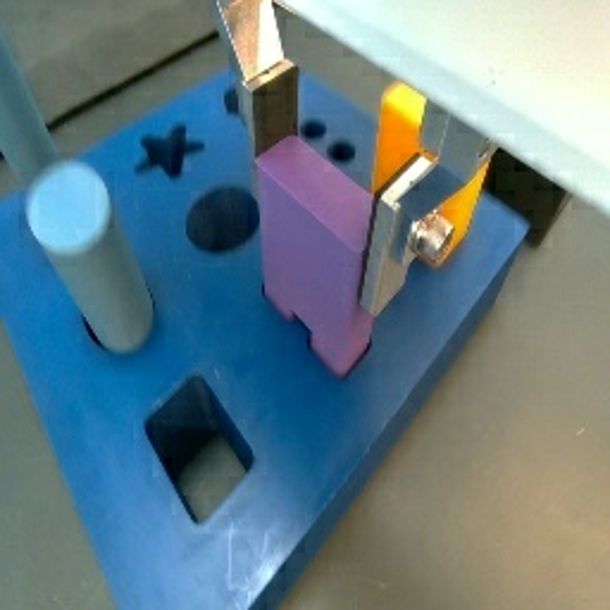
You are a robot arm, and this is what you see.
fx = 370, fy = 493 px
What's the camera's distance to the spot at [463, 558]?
170 mm
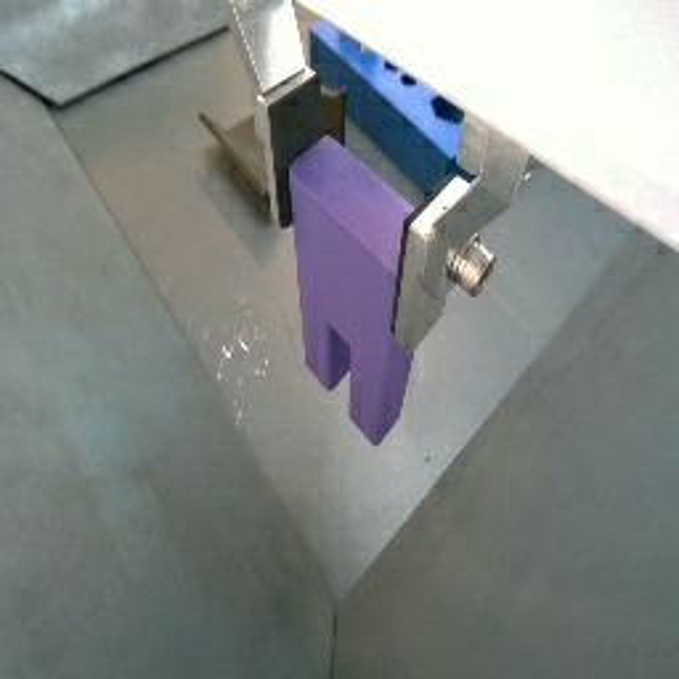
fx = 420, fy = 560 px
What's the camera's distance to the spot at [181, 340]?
350 mm
